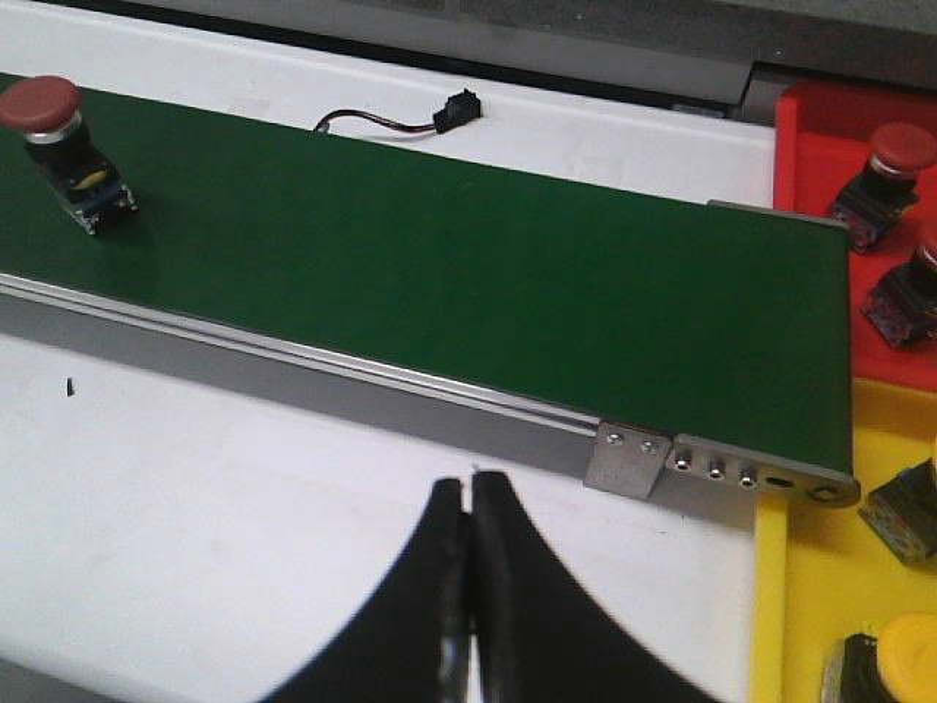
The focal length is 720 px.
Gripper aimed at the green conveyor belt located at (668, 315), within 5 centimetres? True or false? False
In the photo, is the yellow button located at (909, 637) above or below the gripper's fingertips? Below
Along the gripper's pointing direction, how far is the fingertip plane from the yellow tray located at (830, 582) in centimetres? 19.3
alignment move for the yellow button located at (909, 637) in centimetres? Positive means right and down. [+16.1, +12.8]
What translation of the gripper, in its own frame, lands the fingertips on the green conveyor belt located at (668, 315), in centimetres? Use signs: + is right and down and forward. [+9.8, +4.8, +24.7]
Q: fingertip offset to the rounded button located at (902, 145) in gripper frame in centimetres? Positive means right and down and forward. [+24.8, -2.6, +33.6]
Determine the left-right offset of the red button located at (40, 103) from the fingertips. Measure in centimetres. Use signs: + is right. -20.6
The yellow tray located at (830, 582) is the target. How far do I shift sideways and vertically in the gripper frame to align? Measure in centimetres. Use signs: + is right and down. [+17.4, +16.6]
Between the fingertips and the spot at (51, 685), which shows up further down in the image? The spot at (51, 685)
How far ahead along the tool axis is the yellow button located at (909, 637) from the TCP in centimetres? 11.6
